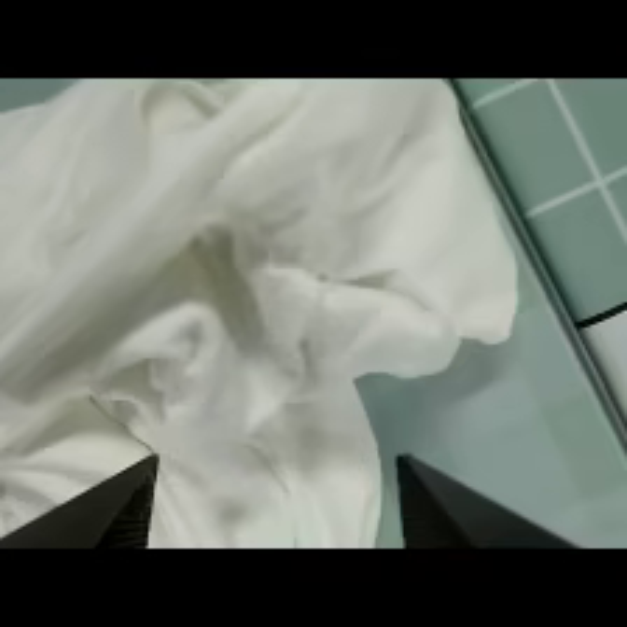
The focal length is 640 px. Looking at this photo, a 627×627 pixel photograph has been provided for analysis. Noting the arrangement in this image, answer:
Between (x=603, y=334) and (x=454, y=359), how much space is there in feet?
0.200

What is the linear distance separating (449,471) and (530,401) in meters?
0.045

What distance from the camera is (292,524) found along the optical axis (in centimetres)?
27.6

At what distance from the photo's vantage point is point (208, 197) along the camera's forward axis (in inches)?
10.92

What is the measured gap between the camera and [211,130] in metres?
0.273

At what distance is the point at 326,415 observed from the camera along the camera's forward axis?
274 millimetres

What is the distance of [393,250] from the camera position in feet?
0.883

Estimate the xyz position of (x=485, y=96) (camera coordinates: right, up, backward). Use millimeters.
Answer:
(90, 106, -270)

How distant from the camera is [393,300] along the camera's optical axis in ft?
0.867

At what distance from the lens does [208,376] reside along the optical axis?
0.903 feet

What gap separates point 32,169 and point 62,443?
0.123 meters

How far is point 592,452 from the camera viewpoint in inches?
10.46

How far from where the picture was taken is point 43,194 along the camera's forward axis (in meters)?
0.285

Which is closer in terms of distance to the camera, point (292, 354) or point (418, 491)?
point (418, 491)

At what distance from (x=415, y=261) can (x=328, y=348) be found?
0.051 meters

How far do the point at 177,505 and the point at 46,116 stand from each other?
181 millimetres

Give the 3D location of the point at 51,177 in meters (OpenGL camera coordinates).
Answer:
(-0.097, 0.076, -0.284)

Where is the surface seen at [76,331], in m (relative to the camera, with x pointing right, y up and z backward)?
(-0.086, 0.008, -0.284)

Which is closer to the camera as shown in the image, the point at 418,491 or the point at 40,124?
the point at 418,491

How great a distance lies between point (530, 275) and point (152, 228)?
6.34 inches
